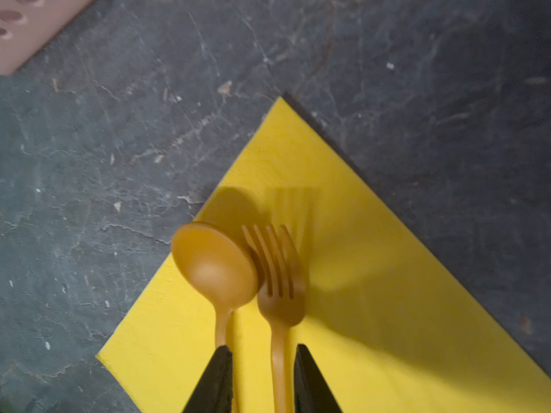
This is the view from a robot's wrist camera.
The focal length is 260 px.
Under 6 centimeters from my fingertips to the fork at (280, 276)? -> yes
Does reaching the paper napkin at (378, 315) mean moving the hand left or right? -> Pretty sure it's right.
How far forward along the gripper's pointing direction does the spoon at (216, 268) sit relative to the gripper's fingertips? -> The spoon at (216, 268) is 2.6 centimeters ahead.
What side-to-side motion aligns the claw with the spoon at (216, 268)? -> Best guess: 1.8 centimeters to the left.
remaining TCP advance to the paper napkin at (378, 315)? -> Still 1.0 centimeters.
